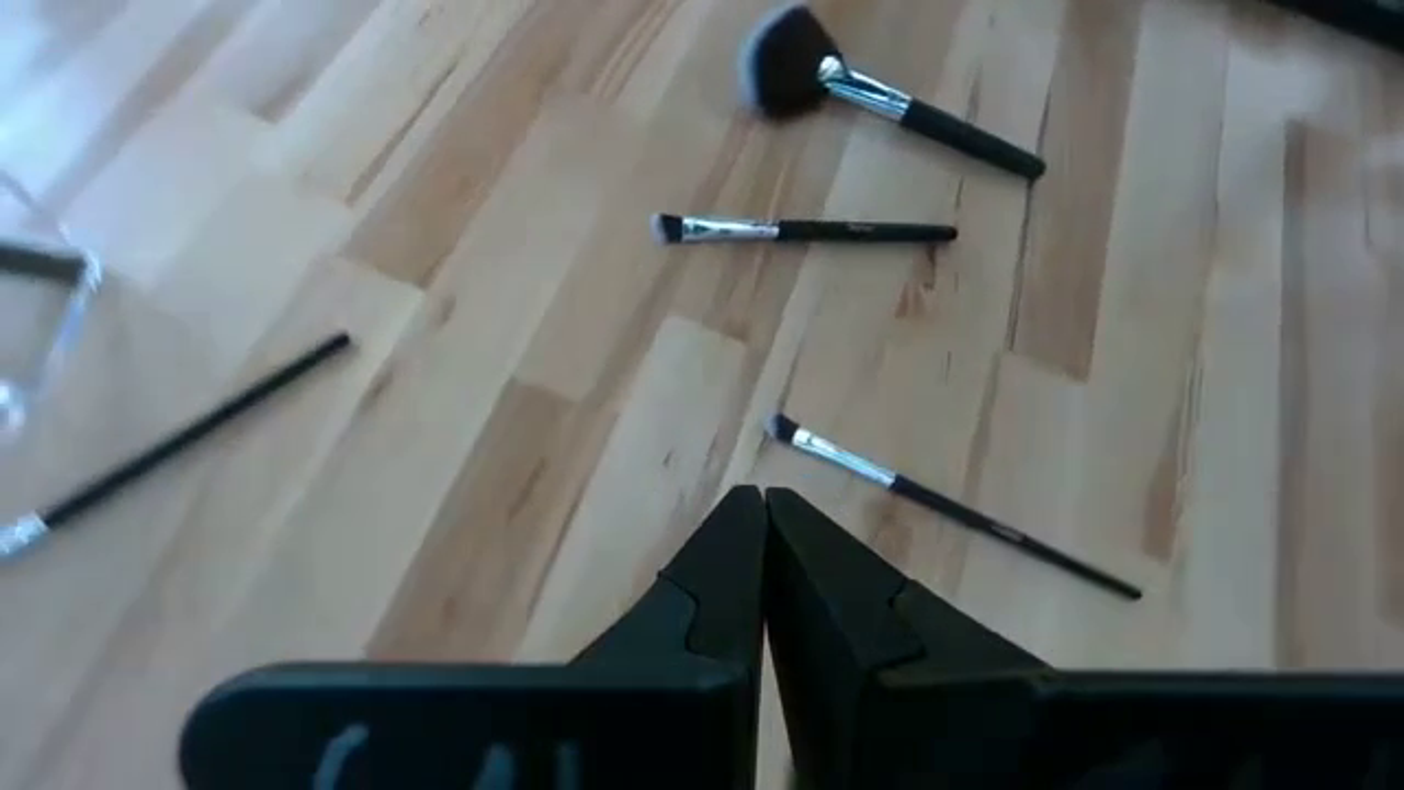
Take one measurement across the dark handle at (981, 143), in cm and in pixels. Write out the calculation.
Physical span: about 7.0 cm
Edges: (909, 112), (1044, 171)
Span in the image = sqrt((1044 - 909)^2 + (171 - 112)^2) = 147 px
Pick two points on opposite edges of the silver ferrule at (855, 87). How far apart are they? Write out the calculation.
Physical span: about 4.6 cm
Edges: (818, 68), (904, 112)
Span in the image = sqrt((904 - 818)^2 + (112 - 68)^2) = 97 px
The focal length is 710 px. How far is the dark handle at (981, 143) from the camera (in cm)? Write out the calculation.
Distance = focal length * physical span / span in the image = 710 * 7.0 / 147 = 33.8 cm
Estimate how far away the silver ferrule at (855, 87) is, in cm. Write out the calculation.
Distance = focal length * physical span / span in the image = 710 * 4.6 / 97 = 33.7 cm
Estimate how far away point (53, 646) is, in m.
0.21
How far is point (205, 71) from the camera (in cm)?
29.5
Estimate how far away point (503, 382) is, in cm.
26.4
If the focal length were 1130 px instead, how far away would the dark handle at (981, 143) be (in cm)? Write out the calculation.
Distance = focal length * physical span / span in the image = 1130 * 7.0 / 147 = 53.8 cm
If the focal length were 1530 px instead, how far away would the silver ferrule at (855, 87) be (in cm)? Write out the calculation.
Distance = focal length * physical span / span in the image = 1530 * 4.6 / 97 = 72.6 cm
